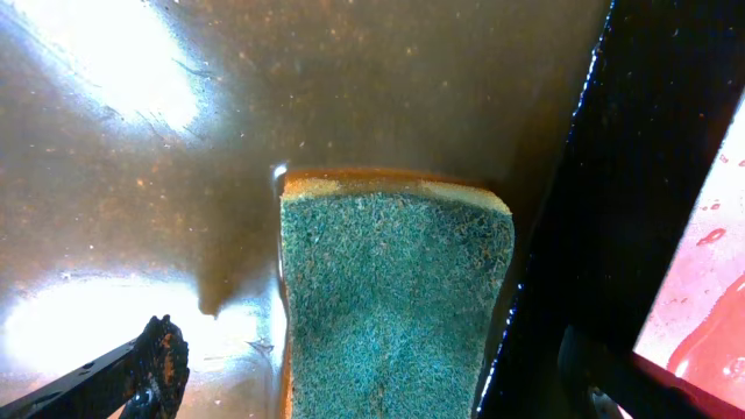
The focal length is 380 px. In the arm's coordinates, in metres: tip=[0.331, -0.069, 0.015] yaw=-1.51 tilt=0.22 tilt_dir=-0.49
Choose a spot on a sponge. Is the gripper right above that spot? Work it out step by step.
Sponge: at (399, 238)
Spot straight below the gripper: (361, 301)
Offset right in the picture ≈ 0.008 m
Offset up in the picture ≈ 0.027 m
Picture right, in the arm's axes = (cos(yaw), sin(yaw)) = (cos(-1.51), sin(-1.51)) = (0.061, -0.998)
Picture up, in the arm's axes = (-sin(yaw), cos(yaw)) = (0.998, 0.061)
Move = offset right × picture right + offset up × picture up = 0.008 × (0.061, -0.998) + 0.027 × (0.998, 0.061) = (0.027, -0.006) m
Target = tip + move = (0.331, -0.069) + (0.027, -0.006) = (0.358, -0.075) m
Length of the move = √(0.027² + (-0.006)²) = 0.028 m
Lined up (within 0.02 m)? 0.028 ≥ 0.02, so no
